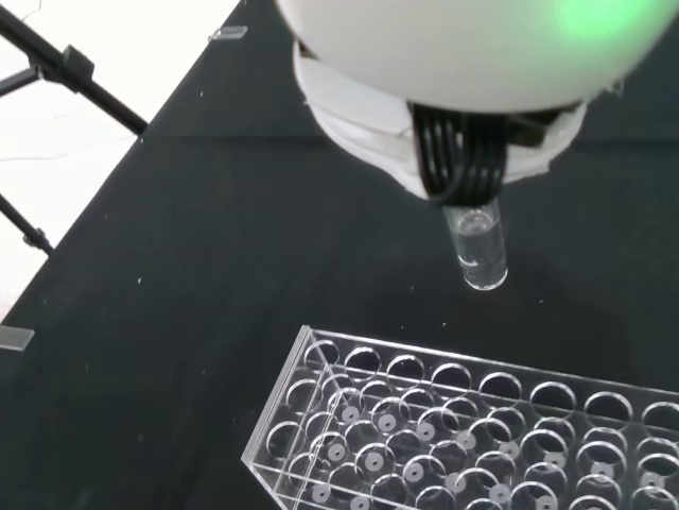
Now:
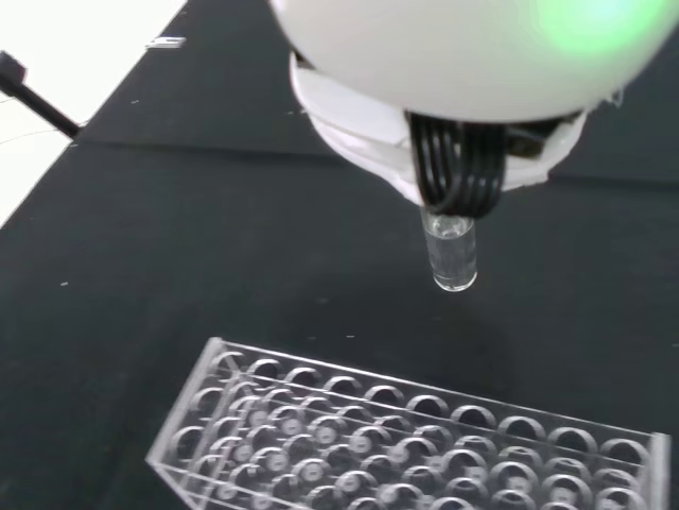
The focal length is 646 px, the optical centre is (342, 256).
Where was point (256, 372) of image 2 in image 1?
[349, 363]
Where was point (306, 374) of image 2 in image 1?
[404, 364]
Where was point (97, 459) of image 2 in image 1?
[182, 459]
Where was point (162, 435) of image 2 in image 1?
[255, 432]
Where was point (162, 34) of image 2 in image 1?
[226, 24]
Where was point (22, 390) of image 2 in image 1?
[102, 389]
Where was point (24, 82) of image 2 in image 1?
[91, 78]
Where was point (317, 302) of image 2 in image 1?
[404, 289]
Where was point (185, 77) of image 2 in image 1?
[248, 67]
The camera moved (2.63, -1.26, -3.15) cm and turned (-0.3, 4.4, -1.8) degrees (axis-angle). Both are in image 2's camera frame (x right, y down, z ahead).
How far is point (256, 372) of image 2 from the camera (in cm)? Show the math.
Same point in image 1: (349, 363)
Lens distortion: small
Corrected for the turn = (349, 363) rotated by (0.3, -4.4, 1.8) degrees = (296, 359)
Disparity in x = 296 - 256 = 40 px
Pixels from centre = 296 - 342 = -46 px
Depth = (focal length × move right - pixels from centre × move ahead) / disparity = (646 × 2.63 - (-46) × (-3.15)) / 40 = (1698.98 - 144.9) / 40 = 1554.08 / 40 = 38.9 cm
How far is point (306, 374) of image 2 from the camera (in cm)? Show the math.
Same point in image 1: (404, 364)
Lens distortion: small
Corrected for the turn = (404, 364) rotated by (0.3, -4.4, 1.8) degrees = (351, 361)
Disparity in x = 351 - 306 = 45 px
Pixels from centre = 351 - 342 = 9 px
Depth = (focal length × move right - pixels from centre × move ahead) / disparity = (646 × 2.63 - 9 × (-3.15)) / 45 = (1698.98 - (-28.35)) / 45 = 1727.33 / 45 = 38.4 cm
